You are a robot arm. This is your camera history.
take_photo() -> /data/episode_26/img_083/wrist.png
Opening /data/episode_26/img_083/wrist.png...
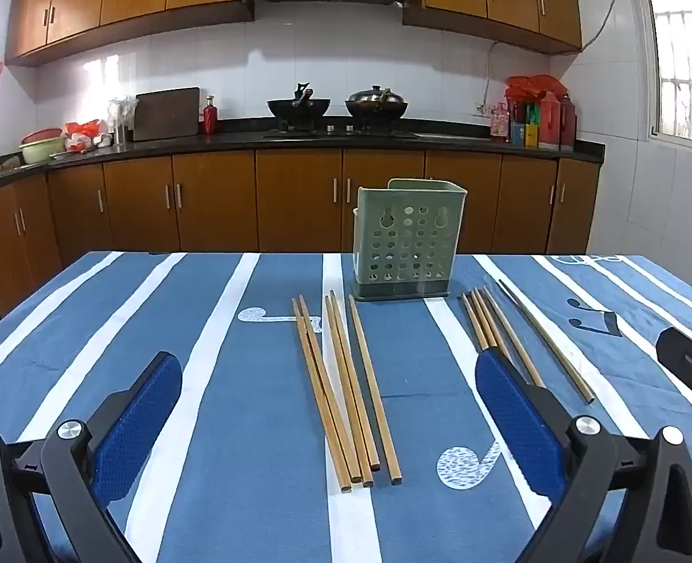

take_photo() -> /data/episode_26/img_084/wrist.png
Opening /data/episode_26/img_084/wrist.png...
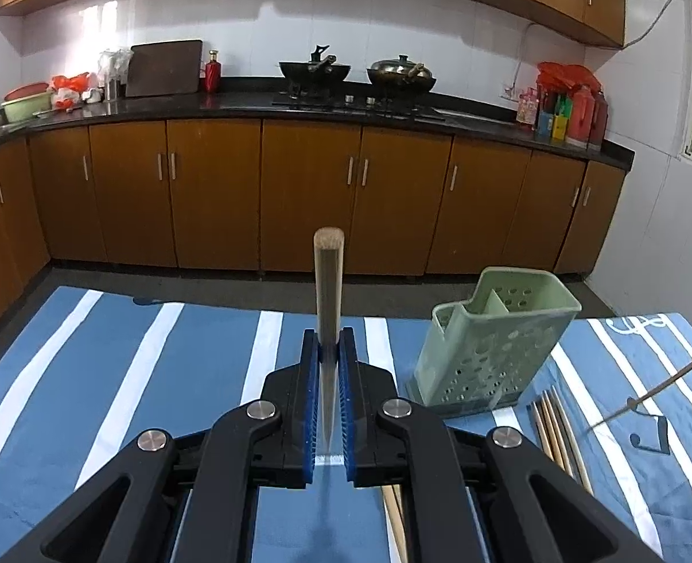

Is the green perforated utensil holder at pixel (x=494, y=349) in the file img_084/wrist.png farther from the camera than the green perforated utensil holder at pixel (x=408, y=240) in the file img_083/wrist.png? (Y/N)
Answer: N
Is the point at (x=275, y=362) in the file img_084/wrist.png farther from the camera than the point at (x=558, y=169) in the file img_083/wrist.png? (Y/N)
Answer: N
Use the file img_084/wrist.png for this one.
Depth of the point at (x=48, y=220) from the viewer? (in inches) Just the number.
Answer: 48.4
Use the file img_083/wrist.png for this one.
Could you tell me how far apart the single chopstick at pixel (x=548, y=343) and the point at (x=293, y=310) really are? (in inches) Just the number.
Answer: 11.9
